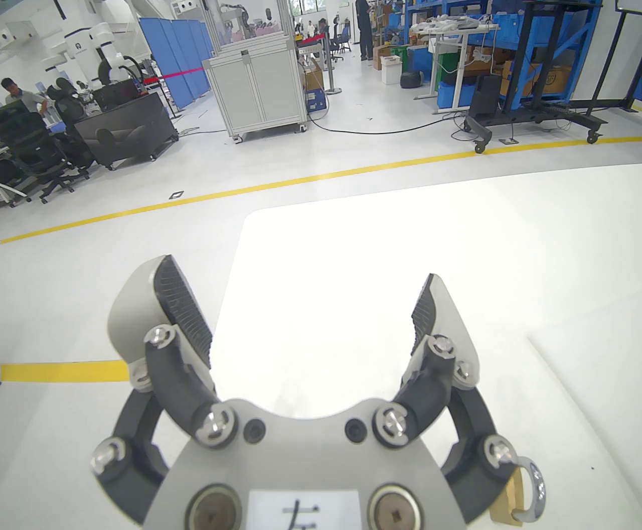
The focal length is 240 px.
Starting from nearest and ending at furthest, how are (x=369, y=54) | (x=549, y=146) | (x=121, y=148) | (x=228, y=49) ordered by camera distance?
(x=549, y=146), (x=228, y=49), (x=121, y=148), (x=369, y=54)

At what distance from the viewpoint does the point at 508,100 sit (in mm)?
1857

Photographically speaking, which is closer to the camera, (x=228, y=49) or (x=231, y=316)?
(x=231, y=316)

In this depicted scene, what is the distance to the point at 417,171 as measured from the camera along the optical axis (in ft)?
5.92

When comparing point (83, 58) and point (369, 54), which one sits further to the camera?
point (369, 54)

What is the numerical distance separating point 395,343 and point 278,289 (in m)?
0.16

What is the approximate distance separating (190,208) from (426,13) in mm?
5553

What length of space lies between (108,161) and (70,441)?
11.265 ft

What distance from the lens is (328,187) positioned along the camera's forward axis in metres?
1.86

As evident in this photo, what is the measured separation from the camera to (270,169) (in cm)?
224.2

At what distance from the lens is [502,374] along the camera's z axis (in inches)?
8.50

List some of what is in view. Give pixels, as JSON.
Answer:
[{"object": "padlock", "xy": [518, 495]}]

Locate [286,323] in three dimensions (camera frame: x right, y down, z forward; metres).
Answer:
(-0.031, 0.072, 0.293)

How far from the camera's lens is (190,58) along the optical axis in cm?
546.4

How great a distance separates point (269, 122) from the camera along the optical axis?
9.126ft

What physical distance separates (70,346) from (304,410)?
1698 mm

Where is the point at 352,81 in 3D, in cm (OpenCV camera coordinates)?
(75.2, -339.7, 432.1)

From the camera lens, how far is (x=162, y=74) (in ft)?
15.67
